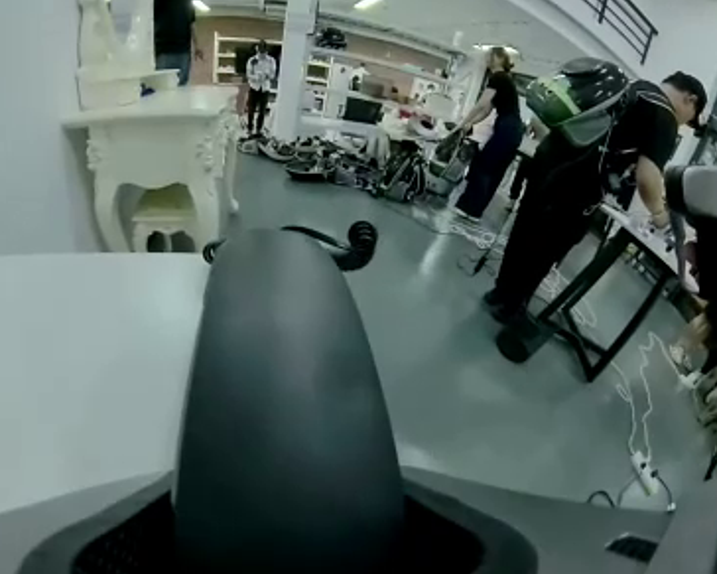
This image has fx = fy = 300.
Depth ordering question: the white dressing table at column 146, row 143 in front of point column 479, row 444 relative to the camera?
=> yes
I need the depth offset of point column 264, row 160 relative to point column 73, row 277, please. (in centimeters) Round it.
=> 250 centimetres more distance.
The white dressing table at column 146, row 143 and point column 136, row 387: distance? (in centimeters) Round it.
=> Straight line: 86 centimetres.
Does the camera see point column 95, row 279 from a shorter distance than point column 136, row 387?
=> no
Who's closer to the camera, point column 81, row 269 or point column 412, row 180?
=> Point column 81, row 269 sits closer.
